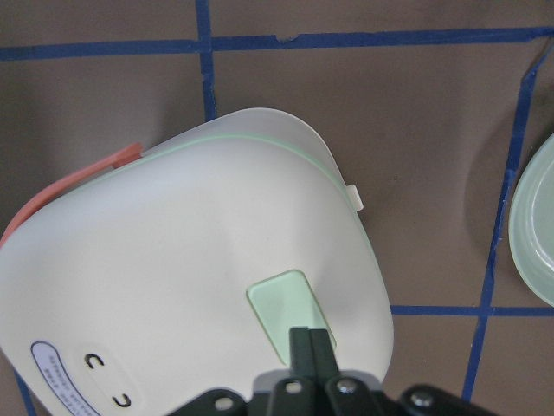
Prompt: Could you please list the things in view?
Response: In view are a white rounded object with a pale green panel and a reddish strap, part of a pale green round dish, blue tape lines on a brown surface, and a black gripper.

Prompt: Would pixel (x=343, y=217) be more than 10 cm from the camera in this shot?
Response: yes

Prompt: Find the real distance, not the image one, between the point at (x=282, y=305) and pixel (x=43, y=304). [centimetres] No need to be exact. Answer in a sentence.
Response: The estimated distance from pixel (x=43, y=304) to the point at (x=282, y=305) is 10 cm.

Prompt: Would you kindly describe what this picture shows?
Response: A robot gripper is above a white, rounded object with a pale green panel, on a brown surface marked with a grid of blue tape.

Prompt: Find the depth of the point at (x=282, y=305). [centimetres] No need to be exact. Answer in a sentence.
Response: Along the camera's viewing axis, the point at (x=282, y=305) is 17 cm out.

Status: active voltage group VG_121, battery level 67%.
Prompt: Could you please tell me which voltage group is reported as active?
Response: The active voltage group is VG_121.

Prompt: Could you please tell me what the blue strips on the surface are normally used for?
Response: They look like adhesive tape, which is normally used for marking out areas or holding things in place.

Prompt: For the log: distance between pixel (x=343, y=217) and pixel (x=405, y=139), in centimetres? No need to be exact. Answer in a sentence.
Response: The direct distance between pixel (x=343, y=217) and pixel (x=405, y=139) works out to 18 cm.

